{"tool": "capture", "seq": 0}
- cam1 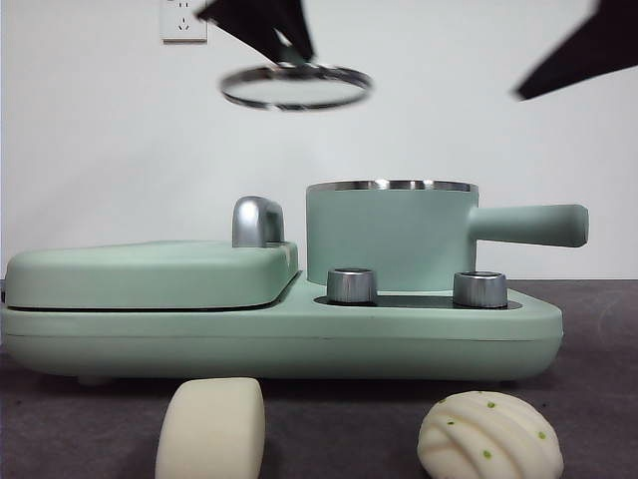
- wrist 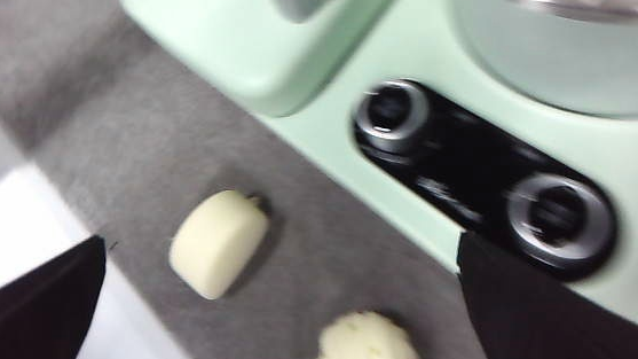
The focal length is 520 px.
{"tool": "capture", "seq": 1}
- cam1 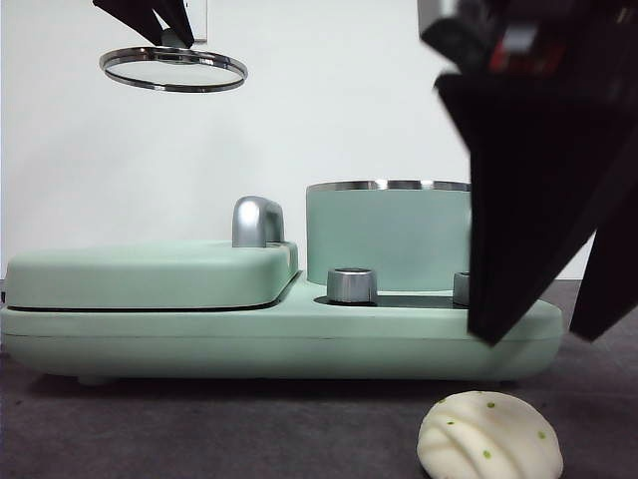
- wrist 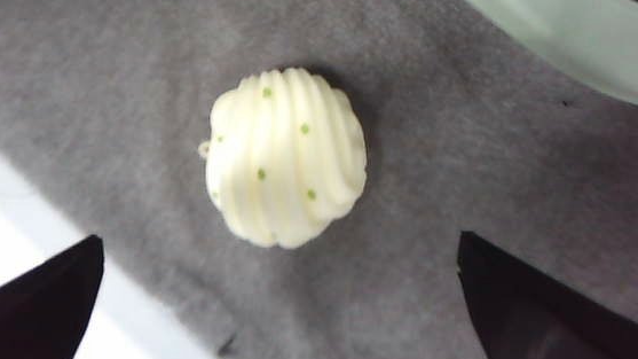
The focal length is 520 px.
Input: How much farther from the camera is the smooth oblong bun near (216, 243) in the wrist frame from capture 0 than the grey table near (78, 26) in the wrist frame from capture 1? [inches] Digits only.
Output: 4.3
